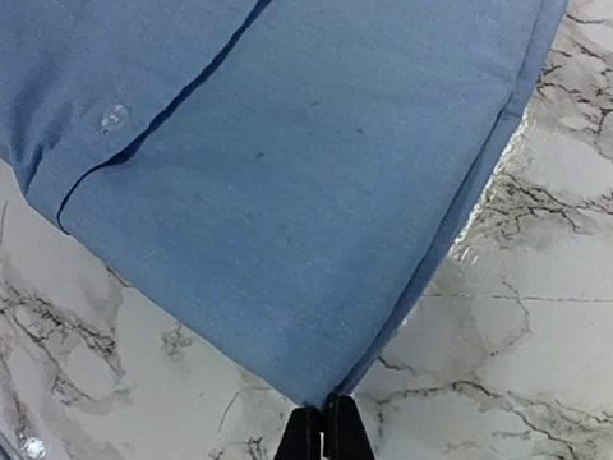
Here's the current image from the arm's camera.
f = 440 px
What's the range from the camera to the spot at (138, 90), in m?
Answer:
Roughly 0.173 m.
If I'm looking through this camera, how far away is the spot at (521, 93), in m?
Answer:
Maybe 0.154 m.
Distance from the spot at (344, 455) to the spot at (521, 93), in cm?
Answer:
About 14.6 cm.
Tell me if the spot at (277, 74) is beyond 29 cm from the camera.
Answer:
no
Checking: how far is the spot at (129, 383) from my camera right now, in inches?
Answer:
Estimated at 7.7 in.
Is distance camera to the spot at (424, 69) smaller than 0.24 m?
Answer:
yes
